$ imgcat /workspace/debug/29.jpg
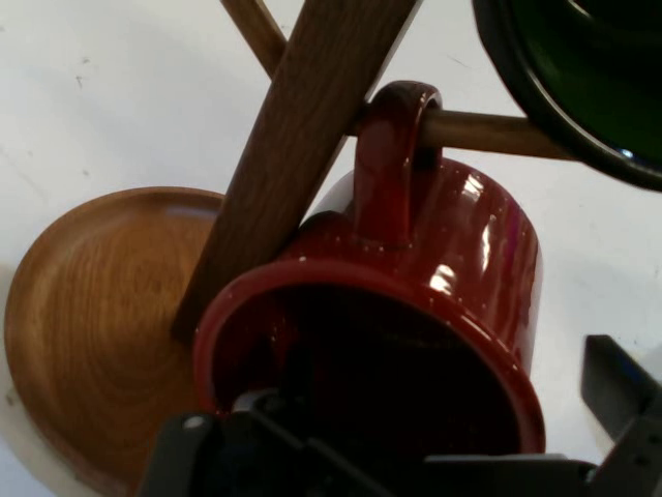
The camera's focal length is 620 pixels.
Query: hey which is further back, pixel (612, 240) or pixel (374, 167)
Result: Pixel (612, 240).
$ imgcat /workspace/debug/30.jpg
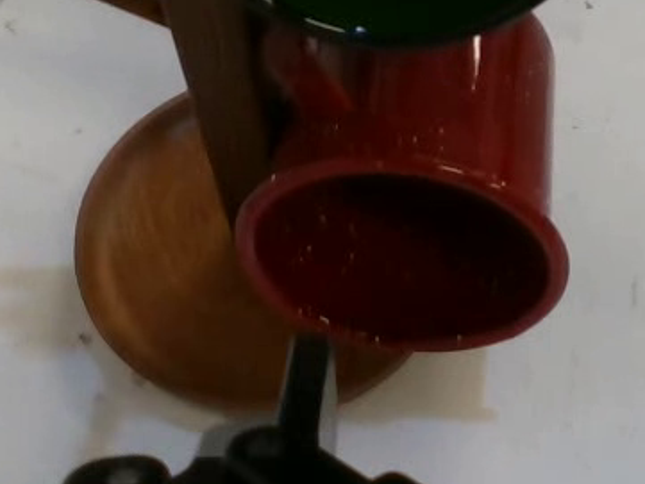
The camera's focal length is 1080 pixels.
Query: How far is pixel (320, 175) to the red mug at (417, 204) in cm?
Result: 9.3 cm.
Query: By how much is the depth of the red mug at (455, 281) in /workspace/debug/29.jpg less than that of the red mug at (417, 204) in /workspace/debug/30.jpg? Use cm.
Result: 22.3 cm.
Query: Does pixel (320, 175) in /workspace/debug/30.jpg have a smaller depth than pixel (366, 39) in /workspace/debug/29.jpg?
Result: No.
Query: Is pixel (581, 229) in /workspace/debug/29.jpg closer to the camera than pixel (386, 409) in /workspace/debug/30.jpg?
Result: No.
